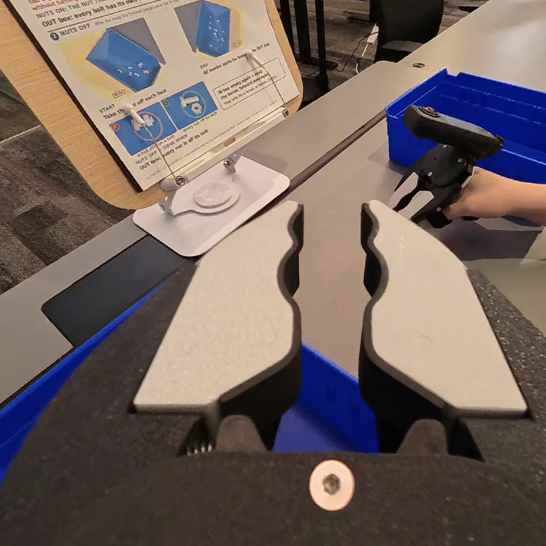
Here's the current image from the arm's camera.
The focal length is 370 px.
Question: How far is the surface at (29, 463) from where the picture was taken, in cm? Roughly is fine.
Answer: 7 centimetres

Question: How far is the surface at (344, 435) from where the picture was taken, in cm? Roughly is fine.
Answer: 37 centimetres

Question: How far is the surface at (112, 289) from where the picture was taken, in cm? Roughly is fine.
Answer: 54 centimetres

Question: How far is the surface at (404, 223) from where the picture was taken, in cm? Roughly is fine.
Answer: 11 centimetres

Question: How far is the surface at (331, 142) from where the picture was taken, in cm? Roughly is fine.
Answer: 69 centimetres

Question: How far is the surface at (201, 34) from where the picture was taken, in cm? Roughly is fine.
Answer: 43 centimetres

